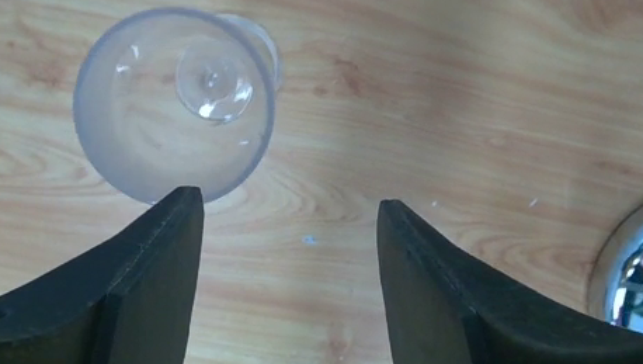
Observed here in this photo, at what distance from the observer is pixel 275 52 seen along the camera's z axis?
0.359 metres

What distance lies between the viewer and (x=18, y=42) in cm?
34.3

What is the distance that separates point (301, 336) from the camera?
0.404 metres

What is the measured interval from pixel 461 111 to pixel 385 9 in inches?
3.12

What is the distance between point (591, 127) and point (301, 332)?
8.94 inches

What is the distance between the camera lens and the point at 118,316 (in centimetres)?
7.9

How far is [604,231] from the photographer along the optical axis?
0.406 m

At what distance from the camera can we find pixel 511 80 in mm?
377

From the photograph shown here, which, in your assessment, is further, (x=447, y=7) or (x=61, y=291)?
(x=447, y=7)

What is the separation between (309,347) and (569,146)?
0.691 ft

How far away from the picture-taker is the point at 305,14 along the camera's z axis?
1.166 ft

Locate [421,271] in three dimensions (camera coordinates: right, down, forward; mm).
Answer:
(16, 14, 98)

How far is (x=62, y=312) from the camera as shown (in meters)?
0.073

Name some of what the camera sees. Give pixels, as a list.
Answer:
- clear glass (174,103)

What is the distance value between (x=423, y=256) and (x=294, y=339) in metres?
0.316

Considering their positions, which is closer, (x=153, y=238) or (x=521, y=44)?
(x=153, y=238)

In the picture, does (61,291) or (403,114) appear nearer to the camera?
(61,291)

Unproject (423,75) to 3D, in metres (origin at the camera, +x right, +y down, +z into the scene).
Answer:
(0.062, -0.066, 0.371)
